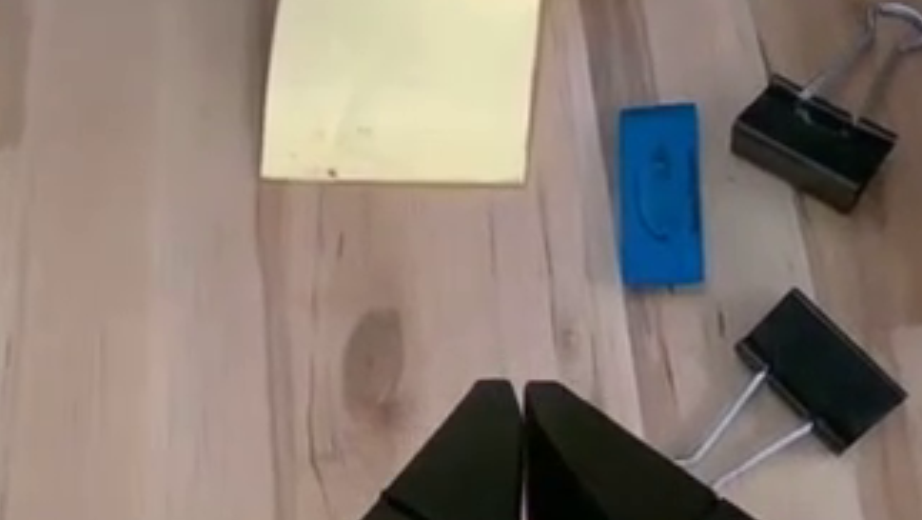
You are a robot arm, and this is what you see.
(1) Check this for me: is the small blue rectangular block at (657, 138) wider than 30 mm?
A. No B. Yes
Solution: A
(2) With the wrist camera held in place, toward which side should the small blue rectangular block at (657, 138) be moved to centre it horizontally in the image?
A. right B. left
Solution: B
